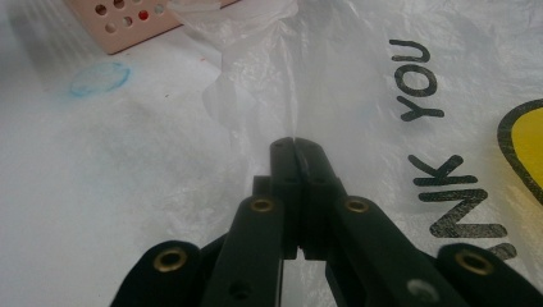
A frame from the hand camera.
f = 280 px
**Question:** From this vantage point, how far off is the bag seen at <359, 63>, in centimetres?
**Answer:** ~20.7 cm

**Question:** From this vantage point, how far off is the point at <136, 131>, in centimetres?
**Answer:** ~18.6 cm

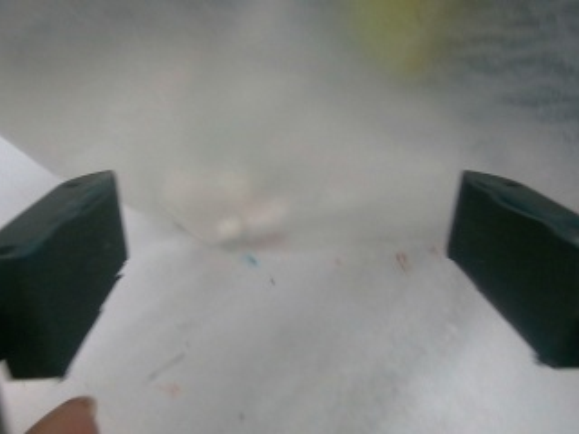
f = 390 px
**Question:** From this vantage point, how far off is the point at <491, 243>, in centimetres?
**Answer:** ~8.7 cm

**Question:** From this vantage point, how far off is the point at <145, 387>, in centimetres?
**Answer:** ~19.2 cm

